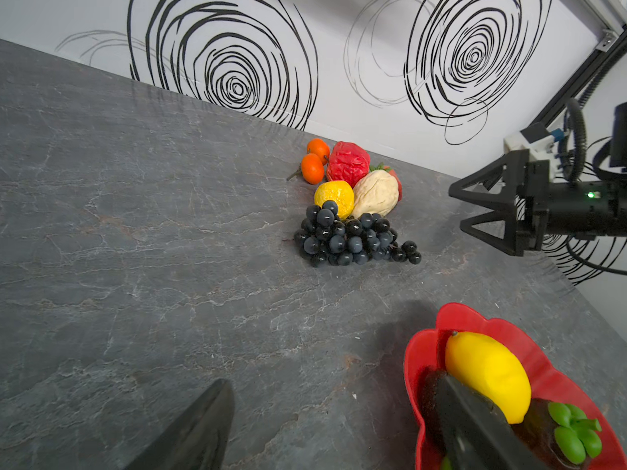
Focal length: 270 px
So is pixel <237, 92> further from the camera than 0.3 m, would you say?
yes

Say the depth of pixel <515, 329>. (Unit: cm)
29 cm from the camera.

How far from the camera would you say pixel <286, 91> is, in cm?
I'd estimate 54 cm.

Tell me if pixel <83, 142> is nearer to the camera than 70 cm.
yes

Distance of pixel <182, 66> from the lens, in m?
It's 0.49 m away.

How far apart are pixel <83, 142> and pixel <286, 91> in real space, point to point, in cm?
I'd say 35 cm.

